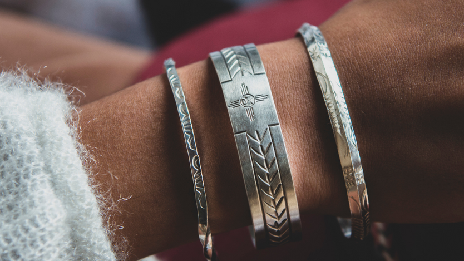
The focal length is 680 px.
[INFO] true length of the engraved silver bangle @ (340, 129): 63 mm.
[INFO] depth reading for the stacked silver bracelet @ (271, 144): 193 mm.
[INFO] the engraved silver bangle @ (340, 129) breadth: 5 mm.
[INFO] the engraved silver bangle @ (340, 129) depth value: 194 mm.
